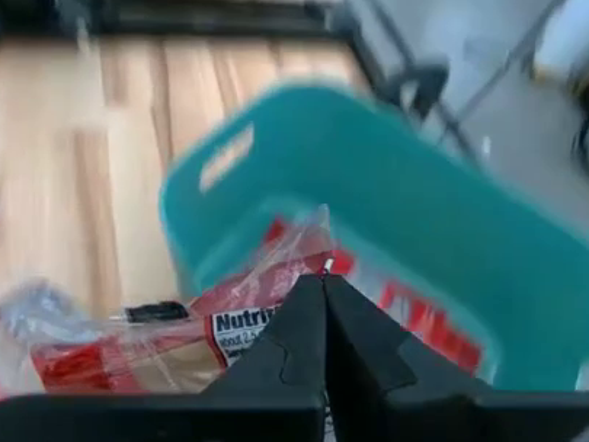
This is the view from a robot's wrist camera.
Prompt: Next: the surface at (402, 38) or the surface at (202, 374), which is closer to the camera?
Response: The surface at (202, 374) is the nearer one.

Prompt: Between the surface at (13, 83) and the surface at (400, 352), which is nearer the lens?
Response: Closer: the surface at (400, 352)

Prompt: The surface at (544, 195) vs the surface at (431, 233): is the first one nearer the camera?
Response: Nope

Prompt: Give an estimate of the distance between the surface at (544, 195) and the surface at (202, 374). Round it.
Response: It comes to 79 inches.

